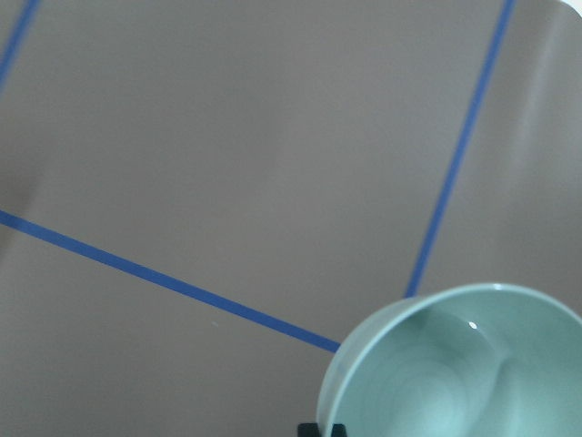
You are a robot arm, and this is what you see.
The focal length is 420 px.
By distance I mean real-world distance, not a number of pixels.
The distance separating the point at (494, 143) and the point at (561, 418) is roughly 305 millimeters.
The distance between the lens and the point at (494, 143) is 436 millimeters.
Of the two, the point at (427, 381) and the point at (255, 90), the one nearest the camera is the point at (427, 381).
